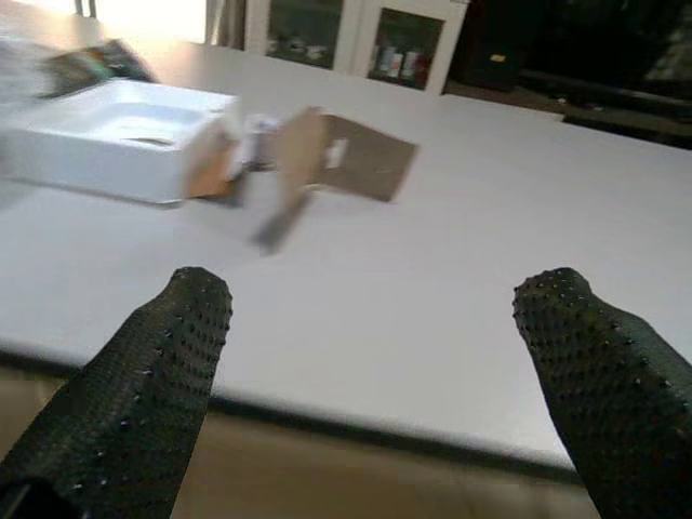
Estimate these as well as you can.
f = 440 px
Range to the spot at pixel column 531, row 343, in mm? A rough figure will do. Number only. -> 95
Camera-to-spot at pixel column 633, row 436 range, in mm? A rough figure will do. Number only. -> 65
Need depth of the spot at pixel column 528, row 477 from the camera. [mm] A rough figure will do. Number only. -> 172
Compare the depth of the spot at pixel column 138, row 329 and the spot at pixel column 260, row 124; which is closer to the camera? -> spot at pixel column 138, row 329
